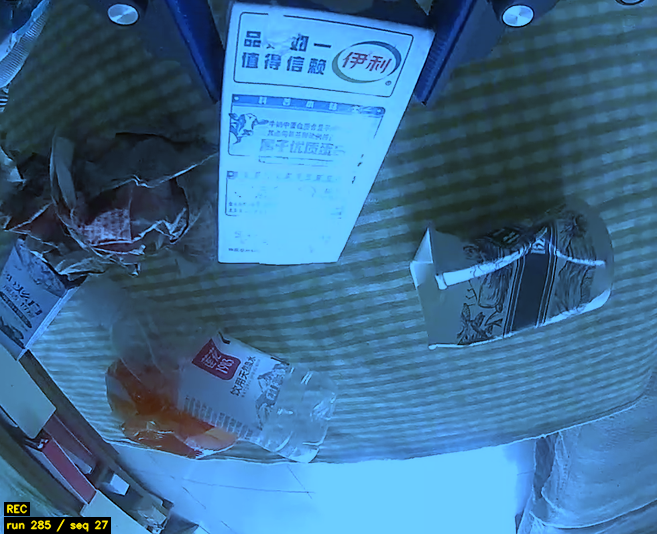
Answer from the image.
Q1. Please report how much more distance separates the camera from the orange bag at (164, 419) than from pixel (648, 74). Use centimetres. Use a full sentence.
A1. Relative to pixel (648, 74), the orange bag at (164, 419) is further back by 9.3 centimeters.

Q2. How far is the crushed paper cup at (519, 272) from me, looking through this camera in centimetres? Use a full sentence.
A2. The picture puts the crushed paper cup at (519, 272) at a depth of 17.1 centimeters.

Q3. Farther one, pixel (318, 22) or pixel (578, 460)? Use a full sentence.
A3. Depth comparison of pixel (318, 22) and pixel (578, 460): the farther is pixel (578, 460).

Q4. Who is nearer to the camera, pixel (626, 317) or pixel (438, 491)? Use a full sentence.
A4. When pixel (626, 317) and pixel (438, 491) are compared by distance to the camera, the closer is pixel (626, 317).

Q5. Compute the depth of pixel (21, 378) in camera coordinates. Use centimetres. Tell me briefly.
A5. The z-distance from the camera to pixel (21, 378) is 108.3 centimeters.

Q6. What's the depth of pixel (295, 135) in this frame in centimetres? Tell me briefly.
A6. The z-distance from the camera to pixel (295, 135) is 11.0 centimeters.

